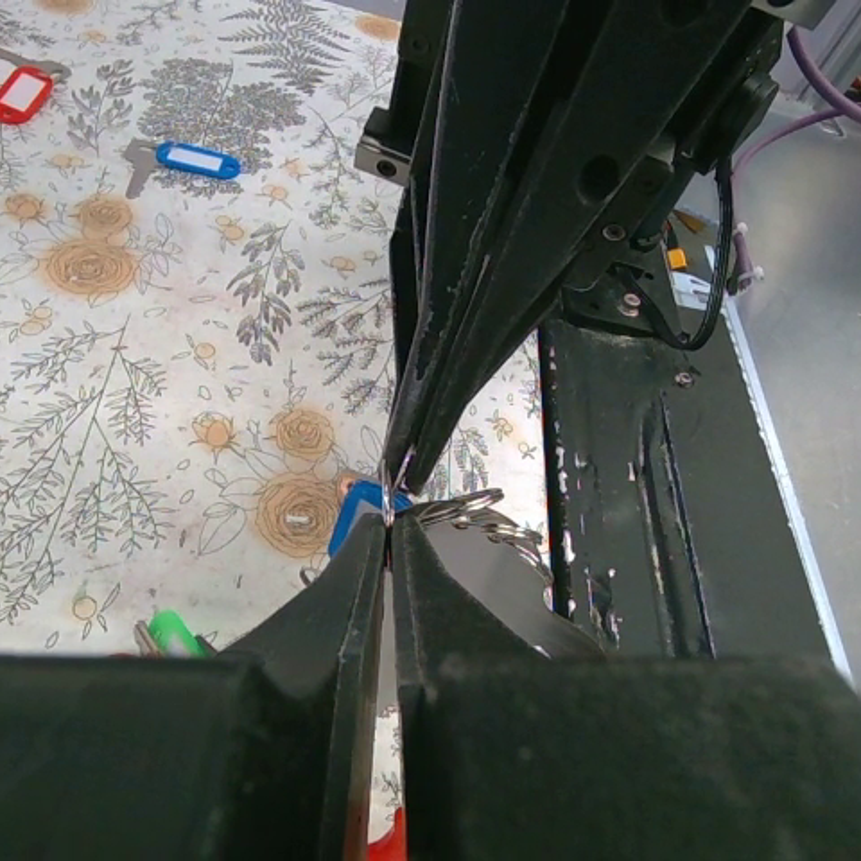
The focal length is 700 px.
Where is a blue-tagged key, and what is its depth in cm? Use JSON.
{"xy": [365, 497], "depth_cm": 17.1}
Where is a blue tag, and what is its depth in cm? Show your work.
Location: (180, 156)
Edges: (156, 151), (240, 169)
Apparent size = √((240 - 156)² + (169 - 151)²) = 86 px
Physical size ≈ 4.8 cm
Distance from the camera = focal length × physical size / apparent size = 700 × 4.8 / 86 = 39.1 cm
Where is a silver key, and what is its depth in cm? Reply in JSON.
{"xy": [49, 67], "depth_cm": 43.2}
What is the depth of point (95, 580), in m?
0.252
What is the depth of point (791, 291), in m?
0.463
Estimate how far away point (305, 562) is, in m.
0.275
